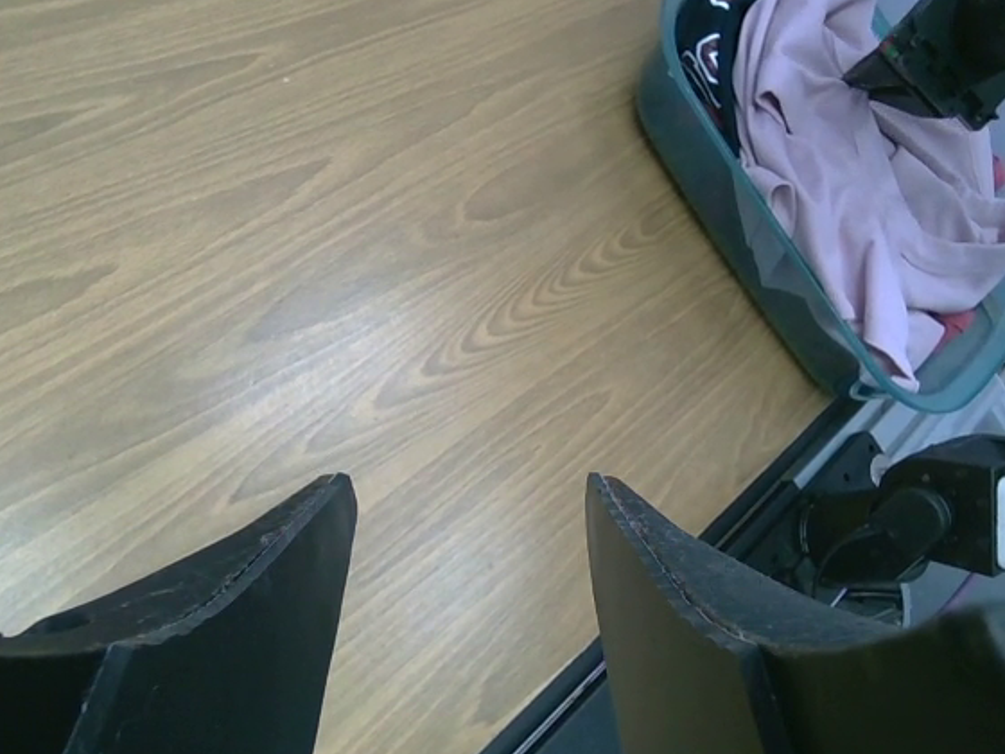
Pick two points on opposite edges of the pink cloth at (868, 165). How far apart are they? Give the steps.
Actual size ~ 27.4 cm
Opposite edges: (750, 10), (975, 306)
Size in pixels = sqrt((975 - 750)**2 + (306 - 10)**2) = 372 px
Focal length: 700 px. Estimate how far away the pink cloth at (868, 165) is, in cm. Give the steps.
Depth = focal length * actual size / size in pixels = 700 * 27.4 / 372 = 51.6 cm
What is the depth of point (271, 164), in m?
0.395
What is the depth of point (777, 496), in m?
0.491
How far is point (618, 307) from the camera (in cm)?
47.9
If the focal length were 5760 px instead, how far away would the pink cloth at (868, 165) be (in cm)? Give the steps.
Depth = focal length * actual size / size in pixels = 5760 * 27.4 / 372 = 424.3 cm
